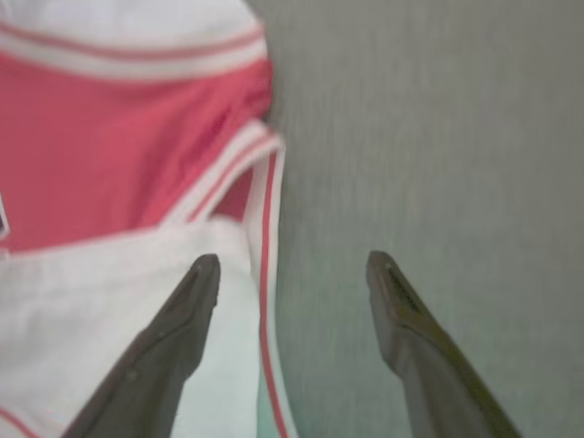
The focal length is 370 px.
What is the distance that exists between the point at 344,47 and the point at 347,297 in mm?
142

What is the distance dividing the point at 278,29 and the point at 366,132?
82mm

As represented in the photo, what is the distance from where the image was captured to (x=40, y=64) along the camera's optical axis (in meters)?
0.191

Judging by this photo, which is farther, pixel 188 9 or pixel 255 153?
pixel 188 9

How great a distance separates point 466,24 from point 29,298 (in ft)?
0.902

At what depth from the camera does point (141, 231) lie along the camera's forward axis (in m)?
0.171

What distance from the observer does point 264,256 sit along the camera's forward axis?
171 mm

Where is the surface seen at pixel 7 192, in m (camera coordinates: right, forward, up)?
(-0.141, 0.179, 0.013)

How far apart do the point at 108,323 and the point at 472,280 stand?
0.173 m

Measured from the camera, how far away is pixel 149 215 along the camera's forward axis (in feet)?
0.571

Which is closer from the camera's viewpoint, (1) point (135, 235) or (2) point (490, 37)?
(1) point (135, 235)

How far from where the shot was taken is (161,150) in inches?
7.10

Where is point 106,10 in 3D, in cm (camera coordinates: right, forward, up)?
(-10.3, 20.4, 11.6)

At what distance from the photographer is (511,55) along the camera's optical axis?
8.68 inches

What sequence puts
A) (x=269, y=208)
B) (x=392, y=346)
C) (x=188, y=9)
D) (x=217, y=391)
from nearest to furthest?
1. (x=392, y=346)
2. (x=217, y=391)
3. (x=269, y=208)
4. (x=188, y=9)

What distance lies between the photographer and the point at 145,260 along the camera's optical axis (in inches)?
6.54

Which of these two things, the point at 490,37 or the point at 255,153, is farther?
the point at 490,37

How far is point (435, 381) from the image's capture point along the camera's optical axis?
7.1 cm

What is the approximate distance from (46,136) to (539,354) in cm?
26.6

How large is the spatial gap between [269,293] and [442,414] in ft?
0.358

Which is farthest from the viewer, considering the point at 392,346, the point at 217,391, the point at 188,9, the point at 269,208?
the point at 188,9

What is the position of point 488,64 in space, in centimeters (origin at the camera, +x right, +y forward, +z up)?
(11.4, 21.7, 9.0)

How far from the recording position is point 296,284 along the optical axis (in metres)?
0.179
